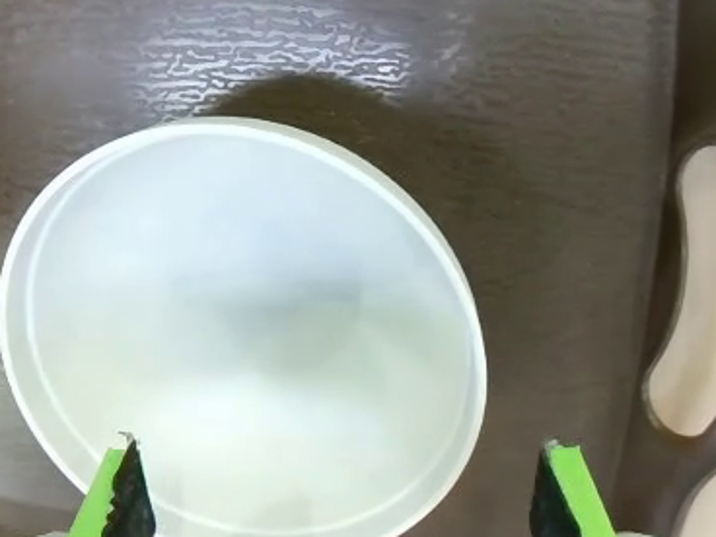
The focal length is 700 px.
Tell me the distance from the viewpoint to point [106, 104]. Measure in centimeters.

Close to 18.4 centimeters.

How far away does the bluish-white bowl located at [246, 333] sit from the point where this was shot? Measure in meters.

The camera is 0.198 meters from the bluish-white bowl located at [246, 333].

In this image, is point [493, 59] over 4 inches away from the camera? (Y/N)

Y

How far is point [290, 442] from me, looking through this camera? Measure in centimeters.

It's roughly 19.5 centimeters from the lens.

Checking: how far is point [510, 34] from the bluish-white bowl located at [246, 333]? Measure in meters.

Best guess: 0.108 meters.

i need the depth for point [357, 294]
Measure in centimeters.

I'd say 19.2 centimeters.

